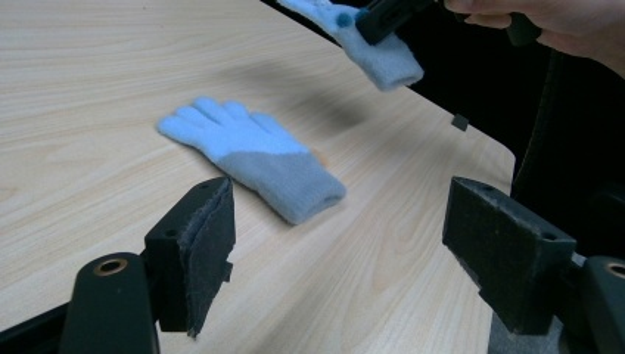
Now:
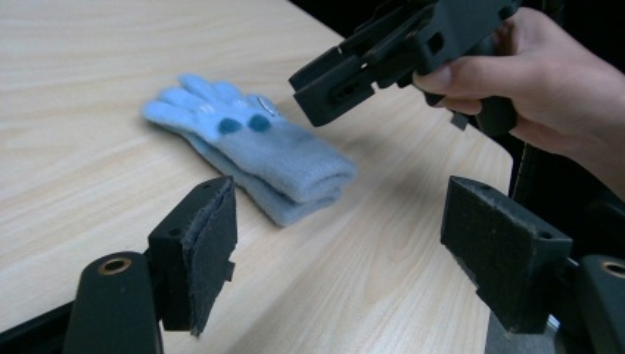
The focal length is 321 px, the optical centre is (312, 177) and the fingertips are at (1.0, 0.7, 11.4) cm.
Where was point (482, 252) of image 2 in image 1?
[466, 233]
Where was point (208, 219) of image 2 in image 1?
[220, 200]
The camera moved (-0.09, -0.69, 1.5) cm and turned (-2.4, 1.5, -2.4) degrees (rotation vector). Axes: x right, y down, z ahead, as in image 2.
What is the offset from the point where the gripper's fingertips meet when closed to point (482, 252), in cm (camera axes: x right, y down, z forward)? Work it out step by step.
In image 1: (466, 233)
Lens distortion: small
Corrected for the turn = (466, 233) rotated by (2.4, -1.5, 2.4) degrees = (453, 225)
Disparity in x = 453 - 482 = -29 px
Pixels from centre = 453 - 312 = 141 px
Depth = (focal length · move right - pixels from centre · move ahead) / disparity = (321 · (-0.09) - 141 · 1.5) / (-29) = (-28.89 - 211.5) / (-29) = -240.39 / (-29) = 8.3 cm
Right of the camera = (x - centre x) · depth / focal length = (482 - 312) · 8.3 / 321 = 4.4 cm
Down from the camera = (y - centre y) · depth / focal length = (252 - 177) · 8.3 / 321 = 1.9 cm
Offset = (right, down, depth) - fingertips = (4.4, 1.9, 8.3) - (1.0, 0.7, 11.4) = (3.4, 1.2, -3.1) cm
Would the fingertips close on that exact spot? maybe
